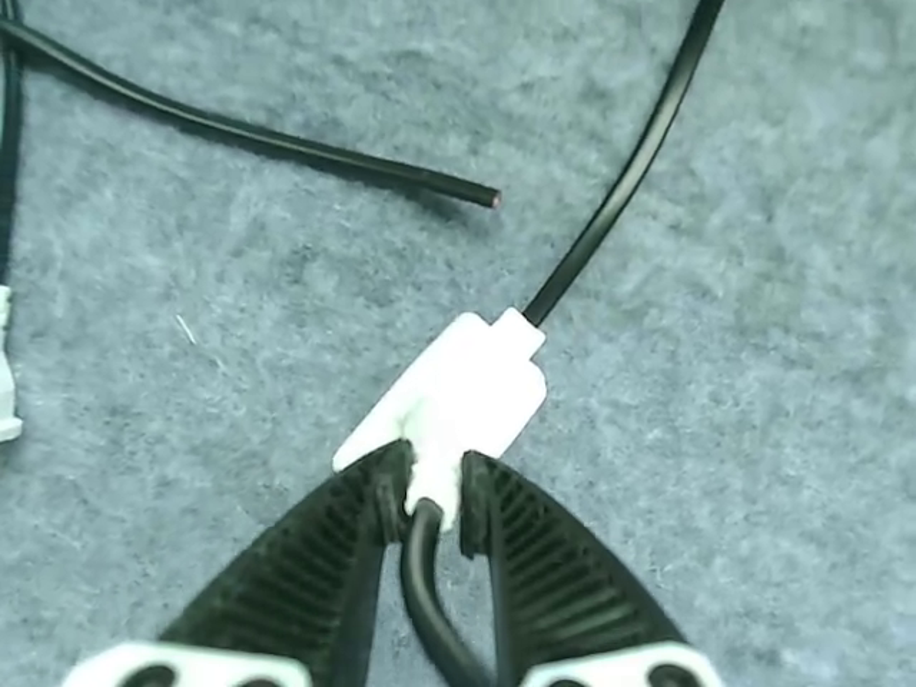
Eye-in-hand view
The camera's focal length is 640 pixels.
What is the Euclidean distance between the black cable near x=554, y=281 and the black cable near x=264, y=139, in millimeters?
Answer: 75 millimetres
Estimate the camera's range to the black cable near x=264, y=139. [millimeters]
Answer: 150 millimetres
